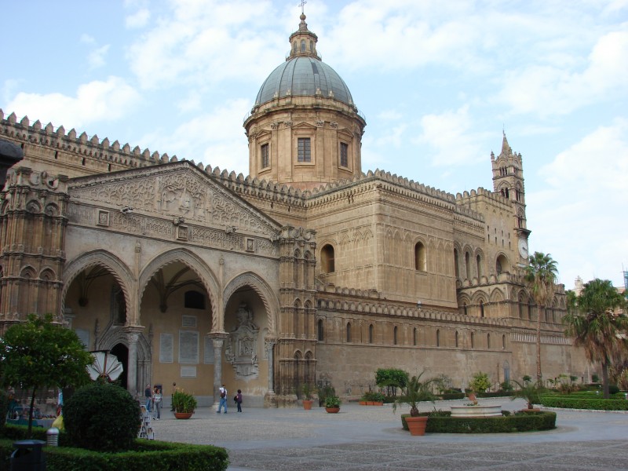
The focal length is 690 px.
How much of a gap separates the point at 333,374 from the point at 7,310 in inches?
691

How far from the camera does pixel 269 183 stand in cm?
4750

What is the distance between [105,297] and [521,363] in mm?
30865

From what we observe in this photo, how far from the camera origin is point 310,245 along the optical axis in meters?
34.8

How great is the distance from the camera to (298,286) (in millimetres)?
33750

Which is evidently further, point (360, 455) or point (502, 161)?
point (502, 161)

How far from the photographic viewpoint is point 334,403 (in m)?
28.0

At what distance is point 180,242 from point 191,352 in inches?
278

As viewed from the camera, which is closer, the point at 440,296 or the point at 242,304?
the point at 242,304

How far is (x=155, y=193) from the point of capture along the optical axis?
29.5m

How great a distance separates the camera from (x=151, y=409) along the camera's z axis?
2691 cm

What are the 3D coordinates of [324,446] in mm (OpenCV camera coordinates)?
(237, 4712, 15430)

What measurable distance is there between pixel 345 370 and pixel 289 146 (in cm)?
2054

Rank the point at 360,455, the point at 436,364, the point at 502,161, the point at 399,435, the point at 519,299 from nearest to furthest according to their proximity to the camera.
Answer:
the point at 360,455, the point at 399,435, the point at 436,364, the point at 519,299, the point at 502,161

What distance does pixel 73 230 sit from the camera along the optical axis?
2644 cm

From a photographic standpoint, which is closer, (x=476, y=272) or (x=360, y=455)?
(x=360, y=455)

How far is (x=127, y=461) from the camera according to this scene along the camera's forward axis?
9.32 meters

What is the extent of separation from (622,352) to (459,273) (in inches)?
853

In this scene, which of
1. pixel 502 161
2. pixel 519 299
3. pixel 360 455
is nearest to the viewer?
pixel 360 455

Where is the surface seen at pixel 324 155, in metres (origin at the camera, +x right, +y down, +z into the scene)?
(0.79, -6.01, 51.59)

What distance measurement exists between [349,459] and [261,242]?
20.9 metres

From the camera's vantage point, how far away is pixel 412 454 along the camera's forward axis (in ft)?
44.5

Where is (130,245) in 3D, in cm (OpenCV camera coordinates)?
(-749, 40, 2822)
